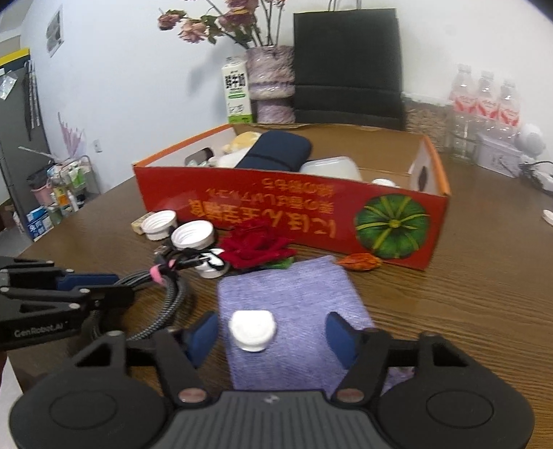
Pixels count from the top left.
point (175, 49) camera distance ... 0.815 m
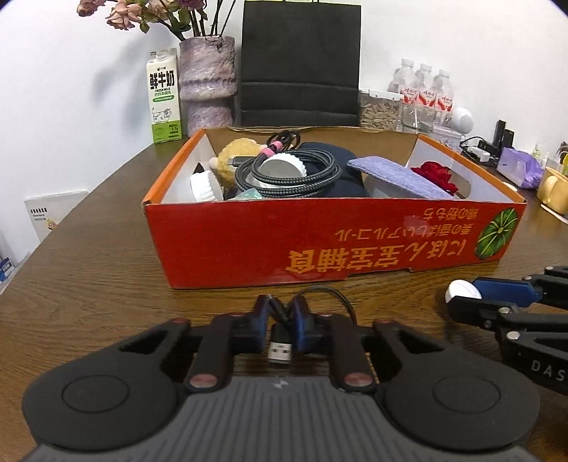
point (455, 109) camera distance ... 0.575 m
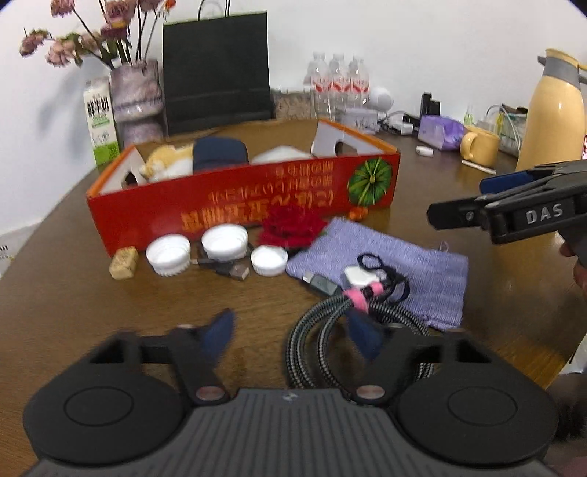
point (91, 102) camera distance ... 0.478 m
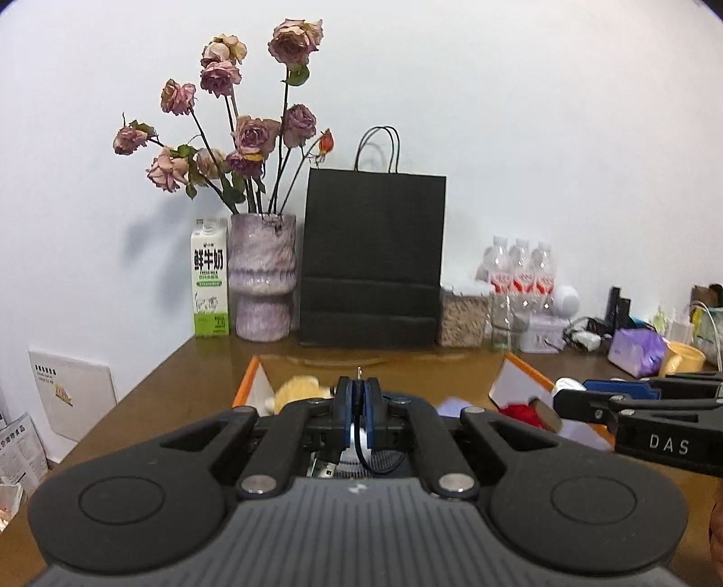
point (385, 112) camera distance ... 0.642 m
